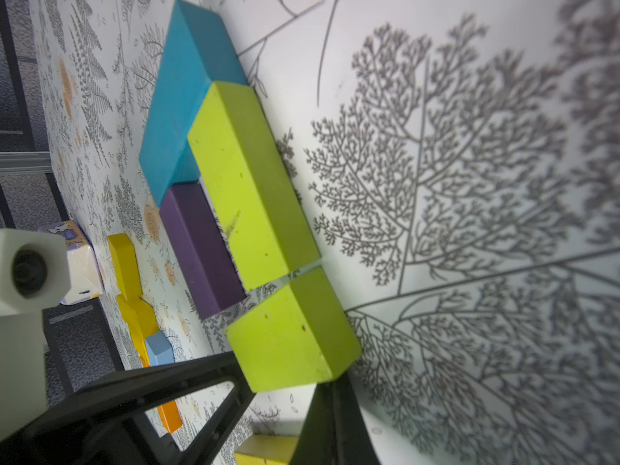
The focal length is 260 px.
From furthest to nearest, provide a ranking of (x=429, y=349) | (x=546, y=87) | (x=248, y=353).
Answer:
(x=248, y=353) > (x=429, y=349) > (x=546, y=87)

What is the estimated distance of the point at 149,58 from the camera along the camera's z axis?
0.134 meters

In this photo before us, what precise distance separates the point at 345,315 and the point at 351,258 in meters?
0.018

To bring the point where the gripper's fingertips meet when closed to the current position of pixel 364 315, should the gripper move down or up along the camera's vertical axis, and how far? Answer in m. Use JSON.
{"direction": "up", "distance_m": 0.029}

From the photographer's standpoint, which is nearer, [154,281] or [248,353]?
[248,353]

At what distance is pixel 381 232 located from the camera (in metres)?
0.065

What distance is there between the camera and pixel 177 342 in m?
0.229

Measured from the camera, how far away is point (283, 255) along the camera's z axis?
2.85 inches

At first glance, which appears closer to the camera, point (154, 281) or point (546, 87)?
point (546, 87)

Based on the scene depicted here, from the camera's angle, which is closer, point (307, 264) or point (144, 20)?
point (307, 264)

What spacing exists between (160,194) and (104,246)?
0.311 m

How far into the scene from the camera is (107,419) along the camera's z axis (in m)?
0.106

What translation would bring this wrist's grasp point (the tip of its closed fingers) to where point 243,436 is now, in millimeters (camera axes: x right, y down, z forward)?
(-51, 72, 78)

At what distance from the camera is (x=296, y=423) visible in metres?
0.119

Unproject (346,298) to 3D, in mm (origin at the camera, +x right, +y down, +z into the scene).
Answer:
(11, 19, 79)

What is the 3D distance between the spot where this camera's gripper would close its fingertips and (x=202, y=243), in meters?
0.075

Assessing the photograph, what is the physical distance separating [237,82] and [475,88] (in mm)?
66

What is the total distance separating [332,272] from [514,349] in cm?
4.7

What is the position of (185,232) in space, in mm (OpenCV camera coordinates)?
(-53, 0, 117)

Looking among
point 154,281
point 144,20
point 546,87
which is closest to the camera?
point 546,87

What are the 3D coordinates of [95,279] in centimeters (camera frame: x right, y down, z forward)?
(-38.4, 8.0, 50.2)

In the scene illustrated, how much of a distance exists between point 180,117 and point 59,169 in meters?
0.540

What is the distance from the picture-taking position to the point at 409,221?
0.059 metres

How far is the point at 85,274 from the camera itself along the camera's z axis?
49.0 centimetres

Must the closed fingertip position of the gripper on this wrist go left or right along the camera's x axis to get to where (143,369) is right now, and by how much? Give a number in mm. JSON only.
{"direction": "left", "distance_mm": 81}

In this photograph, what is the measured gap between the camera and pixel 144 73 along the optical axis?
0.469ft

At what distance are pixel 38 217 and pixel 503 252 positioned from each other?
0.917 meters
